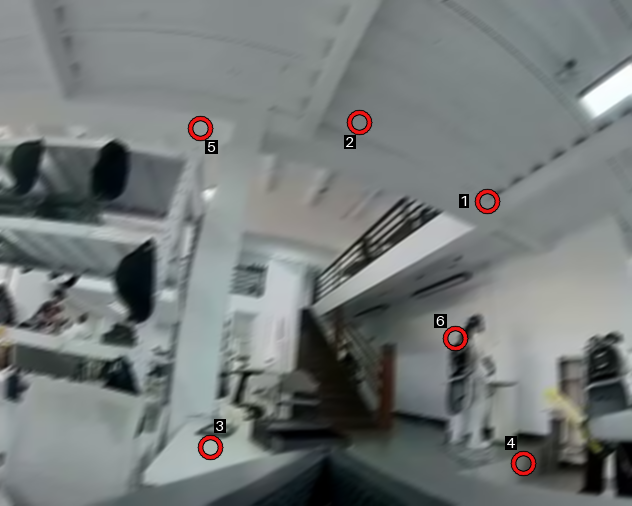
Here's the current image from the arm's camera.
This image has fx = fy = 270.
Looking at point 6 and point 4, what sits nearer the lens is point 4.
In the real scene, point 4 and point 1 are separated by 9.1 feet, point to point.
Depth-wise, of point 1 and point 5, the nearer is point 5.
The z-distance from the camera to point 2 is 7.0 feet.
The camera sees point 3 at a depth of 2.0 feet.
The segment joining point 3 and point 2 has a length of 7.5 feet.
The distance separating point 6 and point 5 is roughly 14.2 feet.
